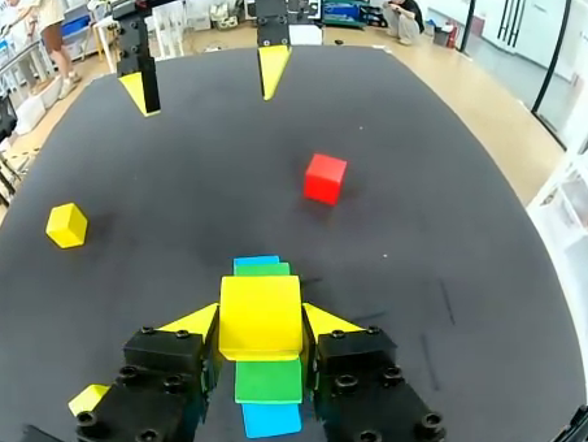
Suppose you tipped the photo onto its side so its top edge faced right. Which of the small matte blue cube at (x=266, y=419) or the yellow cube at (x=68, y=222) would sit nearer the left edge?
the small matte blue cube
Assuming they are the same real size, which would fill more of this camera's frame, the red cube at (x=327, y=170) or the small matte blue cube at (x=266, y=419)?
the small matte blue cube
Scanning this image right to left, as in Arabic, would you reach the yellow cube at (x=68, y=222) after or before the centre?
after
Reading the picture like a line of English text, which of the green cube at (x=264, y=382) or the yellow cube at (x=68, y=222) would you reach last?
the green cube
